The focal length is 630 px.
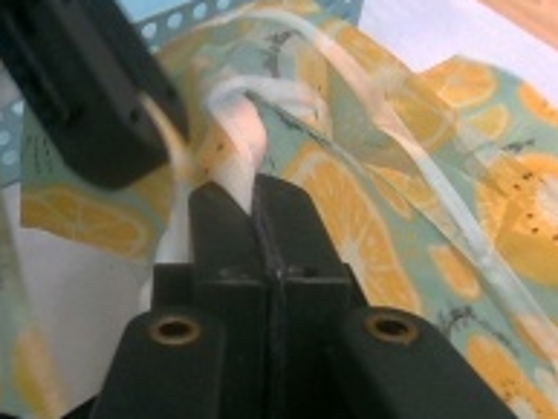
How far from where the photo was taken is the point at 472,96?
0.372 meters

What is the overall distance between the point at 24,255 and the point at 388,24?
0.921 feet

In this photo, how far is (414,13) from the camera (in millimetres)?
444

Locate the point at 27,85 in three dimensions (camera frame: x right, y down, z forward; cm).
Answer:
(-5.1, -2.5, 12.1)

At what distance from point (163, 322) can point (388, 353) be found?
2.5 cm

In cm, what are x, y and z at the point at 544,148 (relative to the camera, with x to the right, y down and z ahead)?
(13.7, -3.2, 35.1)

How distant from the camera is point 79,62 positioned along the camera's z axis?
0.113 meters

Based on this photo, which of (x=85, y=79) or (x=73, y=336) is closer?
(x=85, y=79)

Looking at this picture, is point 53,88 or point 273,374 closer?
point 273,374

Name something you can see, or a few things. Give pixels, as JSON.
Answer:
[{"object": "bag", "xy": [501, 206]}]

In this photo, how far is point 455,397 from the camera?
0.064 m

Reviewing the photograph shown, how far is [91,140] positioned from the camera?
0.394 feet

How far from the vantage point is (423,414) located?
0.200 ft

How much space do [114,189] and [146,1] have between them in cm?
36.7

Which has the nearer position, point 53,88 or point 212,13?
point 53,88

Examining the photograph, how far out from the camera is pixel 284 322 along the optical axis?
80 mm

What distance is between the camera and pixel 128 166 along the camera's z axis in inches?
4.55
